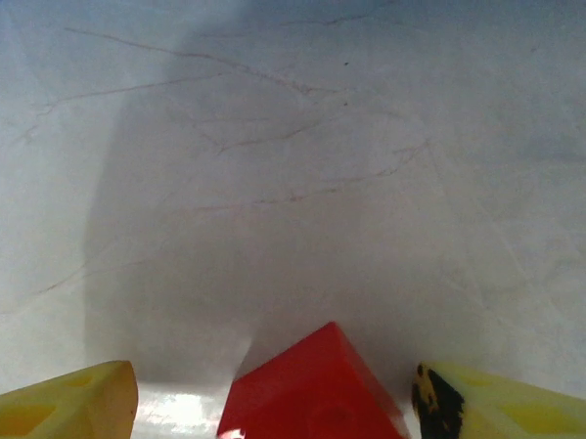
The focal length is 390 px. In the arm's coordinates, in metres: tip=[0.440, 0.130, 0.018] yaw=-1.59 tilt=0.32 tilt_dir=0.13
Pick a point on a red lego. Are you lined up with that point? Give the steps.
Red lego: pixel (314, 416)
Where the gripper would land: (274, 380)
Error right in the image ≈ 0.008 m
Error up in the image ≈ 0.001 m
Image right, in the arm's axes = (cos(yaw), sin(yaw)) = (cos(-1.59), sin(-1.59)) = (-0.019, -1.000)
Image up, in the arm's axes = (-sin(yaw), cos(yaw)) = (1.000, -0.019)
Move = error right × image right + error up × image up = 0.008 × (-0.019, -1.000) + 0.001 × (1.000, -0.019) = (0.001, -0.008) m
Goal = tip + move = (0.440, 0.130) + (0.001, -0.008) = (0.441, 0.122) m
Distance to move = √(0.001² + (-0.008)²) = 0.008 m
Lined up (within 0.02 m)? 0.008 < 0.02, so yes
